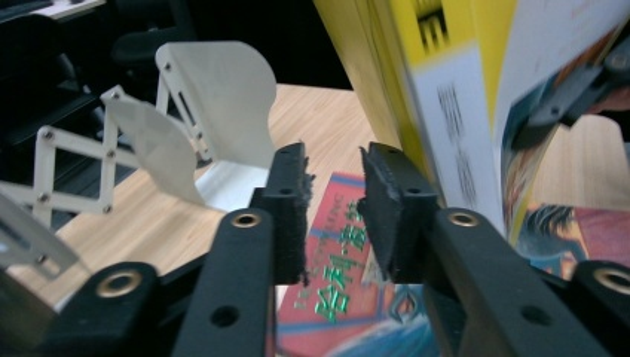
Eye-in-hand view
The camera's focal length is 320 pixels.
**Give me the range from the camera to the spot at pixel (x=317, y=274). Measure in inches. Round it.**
around 10 in

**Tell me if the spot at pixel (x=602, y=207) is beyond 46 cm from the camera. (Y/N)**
N

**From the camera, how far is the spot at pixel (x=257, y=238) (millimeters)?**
around 69 mm

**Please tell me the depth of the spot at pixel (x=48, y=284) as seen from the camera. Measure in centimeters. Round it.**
around 35 cm

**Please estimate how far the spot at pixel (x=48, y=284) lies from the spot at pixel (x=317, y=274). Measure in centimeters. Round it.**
around 31 cm

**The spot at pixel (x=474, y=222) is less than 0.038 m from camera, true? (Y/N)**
N

